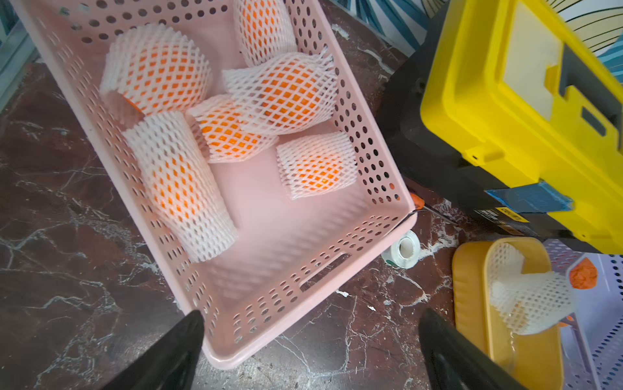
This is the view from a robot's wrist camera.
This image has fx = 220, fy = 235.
Right now, the pink basket at pixel (x=289, y=290) is 15.4 cm from the gripper tips.
The approach-axis offset between the TCP and the yellow tray at pixel (x=468, y=303) is 17.0 cm.
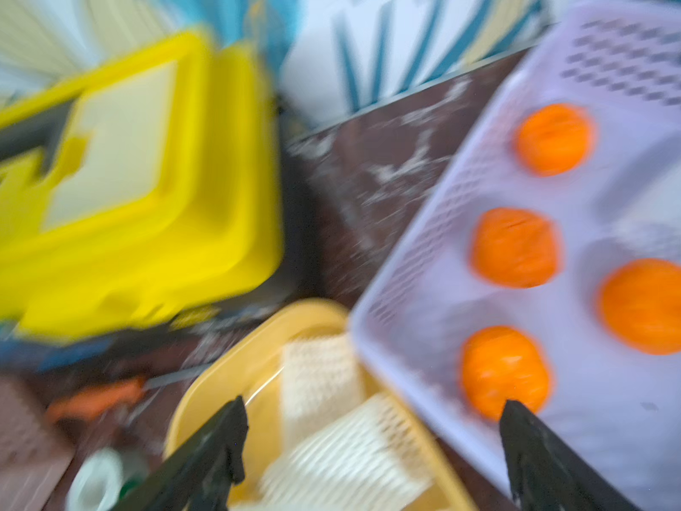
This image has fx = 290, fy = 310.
Right now, the purple basket at pixel (x=632, y=443) is 22.3 cm from the gripper tips.
